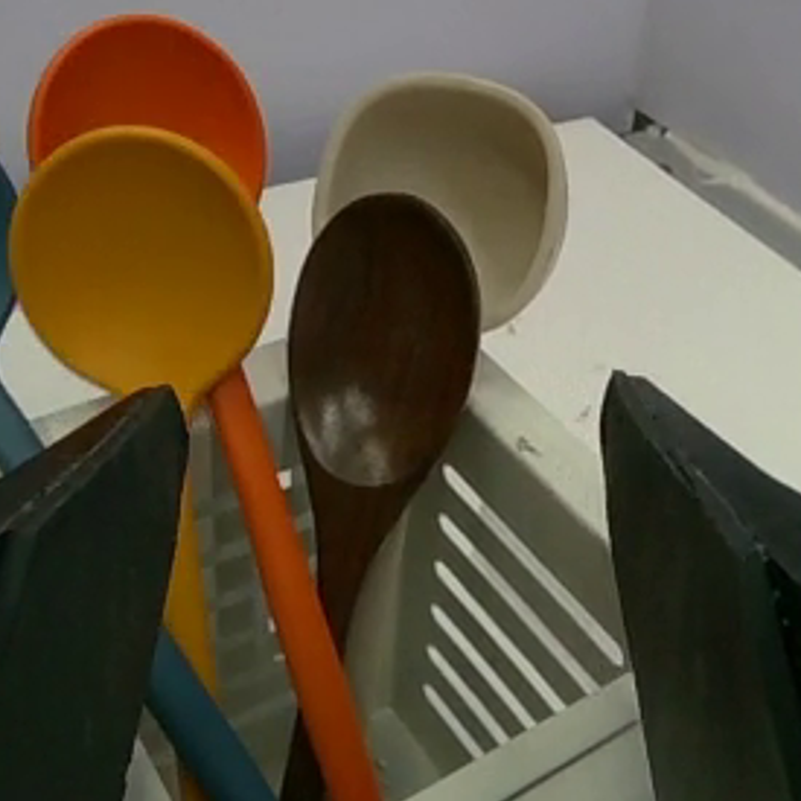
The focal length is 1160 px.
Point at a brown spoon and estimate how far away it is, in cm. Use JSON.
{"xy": [383, 318], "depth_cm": 19.0}
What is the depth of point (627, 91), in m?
0.62
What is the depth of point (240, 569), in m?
0.20
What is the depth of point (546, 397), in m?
0.40
